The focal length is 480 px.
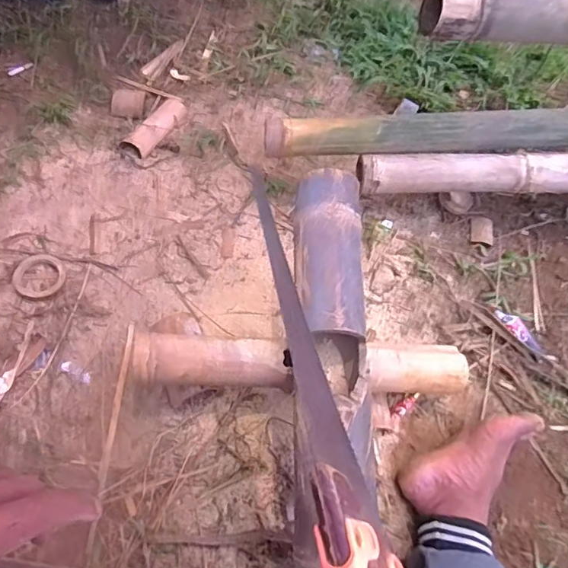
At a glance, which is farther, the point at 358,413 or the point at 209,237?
the point at 209,237

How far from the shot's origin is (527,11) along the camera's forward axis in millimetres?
762

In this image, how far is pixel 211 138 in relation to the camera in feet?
3.38

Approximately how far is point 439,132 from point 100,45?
81.9cm

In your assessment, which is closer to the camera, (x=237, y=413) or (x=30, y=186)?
(x=237, y=413)

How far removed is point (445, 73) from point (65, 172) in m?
0.98

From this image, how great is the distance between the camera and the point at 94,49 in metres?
1.10

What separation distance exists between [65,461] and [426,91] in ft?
3.71

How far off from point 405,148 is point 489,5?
0.853ft

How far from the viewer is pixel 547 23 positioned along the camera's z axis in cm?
77.6

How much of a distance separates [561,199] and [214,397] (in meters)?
0.89

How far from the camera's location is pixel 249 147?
105.2cm

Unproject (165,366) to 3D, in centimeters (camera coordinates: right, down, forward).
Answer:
(-16.4, 11.1, 64.4)

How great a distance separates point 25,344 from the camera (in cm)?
72.3

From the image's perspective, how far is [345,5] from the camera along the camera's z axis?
1.36 m

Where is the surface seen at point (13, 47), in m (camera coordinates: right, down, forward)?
(-0.655, -0.571, 1.061)

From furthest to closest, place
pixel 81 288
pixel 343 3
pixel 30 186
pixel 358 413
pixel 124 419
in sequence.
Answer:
pixel 343 3 → pixel 30 186 → pixel 81 288 → pixel 124 419 → pixel 358 413

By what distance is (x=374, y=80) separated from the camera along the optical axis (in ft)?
4.07

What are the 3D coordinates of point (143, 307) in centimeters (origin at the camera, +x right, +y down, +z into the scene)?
(-24.4, 4.0, 80.2)

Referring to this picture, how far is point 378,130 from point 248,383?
1.745 ft

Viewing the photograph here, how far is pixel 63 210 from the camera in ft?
2.85

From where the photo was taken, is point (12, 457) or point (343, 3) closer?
point (12, 457)

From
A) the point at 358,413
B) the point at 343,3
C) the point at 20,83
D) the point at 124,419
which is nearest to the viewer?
the point at 358,413
